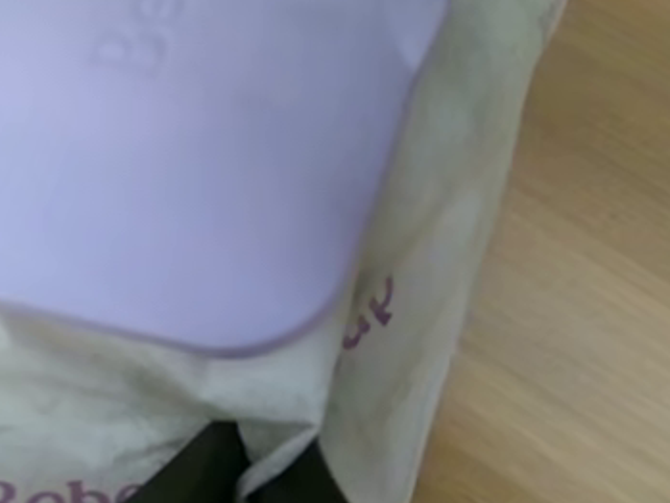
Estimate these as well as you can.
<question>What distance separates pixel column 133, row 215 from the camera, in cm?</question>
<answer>I'd estimate 10 cm.</answer>
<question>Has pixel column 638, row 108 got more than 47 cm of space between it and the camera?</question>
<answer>nope</answer>
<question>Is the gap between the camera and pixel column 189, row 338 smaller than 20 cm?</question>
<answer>yep</answer>
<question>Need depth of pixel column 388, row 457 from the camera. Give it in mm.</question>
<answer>Looks like 152 mm.</answer>
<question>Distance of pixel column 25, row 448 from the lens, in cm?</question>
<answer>Pixel column 25, row 448 sits about 11 cm away.</answer>
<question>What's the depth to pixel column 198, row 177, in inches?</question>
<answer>4 in, roughly.</answer>
